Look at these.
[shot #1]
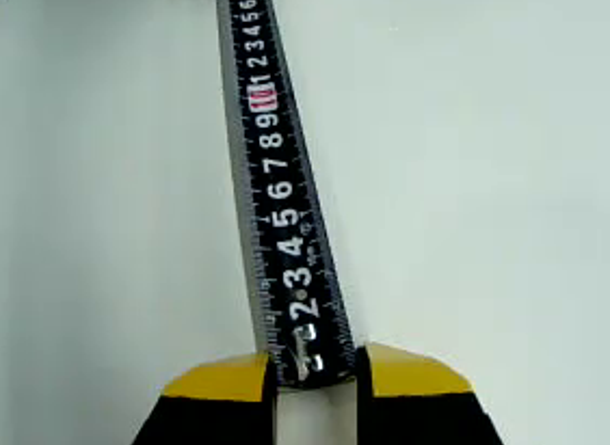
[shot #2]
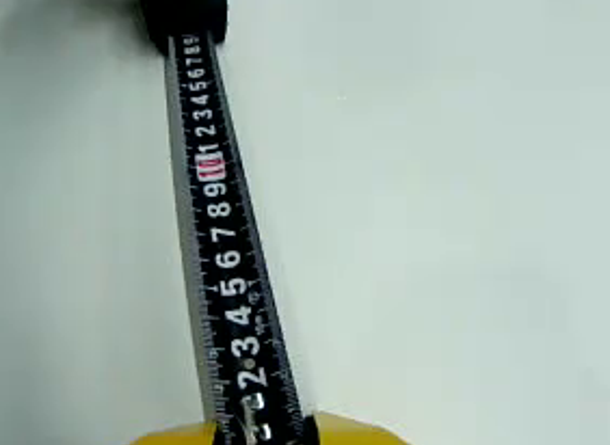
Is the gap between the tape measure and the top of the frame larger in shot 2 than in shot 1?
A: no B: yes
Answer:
B
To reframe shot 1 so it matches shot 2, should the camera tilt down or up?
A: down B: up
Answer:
B
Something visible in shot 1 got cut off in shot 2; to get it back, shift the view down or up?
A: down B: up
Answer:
A
